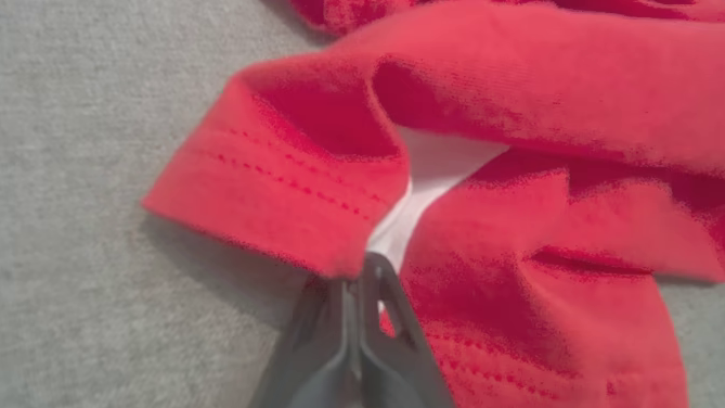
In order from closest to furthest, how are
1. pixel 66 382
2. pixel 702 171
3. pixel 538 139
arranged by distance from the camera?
1. pixel 66 382
2. pixel 538 139
3. pixel 702 171

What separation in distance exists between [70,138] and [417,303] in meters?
0.076

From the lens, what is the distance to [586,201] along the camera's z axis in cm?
12.7

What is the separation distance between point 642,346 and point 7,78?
144mm

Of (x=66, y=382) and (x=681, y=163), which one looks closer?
(x=66, y=382)

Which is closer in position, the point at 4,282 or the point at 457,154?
the point at 4,282

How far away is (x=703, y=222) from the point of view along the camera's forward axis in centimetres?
15.4

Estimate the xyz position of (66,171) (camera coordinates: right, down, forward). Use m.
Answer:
(-0.057, -0.006, 0.101)

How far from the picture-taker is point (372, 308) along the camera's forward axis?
0.088m

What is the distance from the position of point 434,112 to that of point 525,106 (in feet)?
0.062

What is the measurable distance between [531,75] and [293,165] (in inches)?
1.93

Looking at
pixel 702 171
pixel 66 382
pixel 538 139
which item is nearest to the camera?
pixel 66 382

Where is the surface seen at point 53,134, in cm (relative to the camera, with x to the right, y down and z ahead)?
(-6.1, -1.4, 10.4)

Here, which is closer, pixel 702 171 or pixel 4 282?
pixel 4 282

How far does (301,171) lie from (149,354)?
0.131ft

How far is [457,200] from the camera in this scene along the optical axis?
0.369 feet

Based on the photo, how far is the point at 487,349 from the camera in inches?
4.06

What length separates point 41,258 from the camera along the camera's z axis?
91 mm

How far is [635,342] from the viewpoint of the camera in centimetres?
11.5

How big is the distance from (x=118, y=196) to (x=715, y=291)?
16.7cm

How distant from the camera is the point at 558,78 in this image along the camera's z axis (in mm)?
106

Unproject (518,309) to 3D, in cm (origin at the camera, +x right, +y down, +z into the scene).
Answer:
(2.9, 2.0, 10.1)

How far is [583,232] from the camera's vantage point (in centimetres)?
12.5
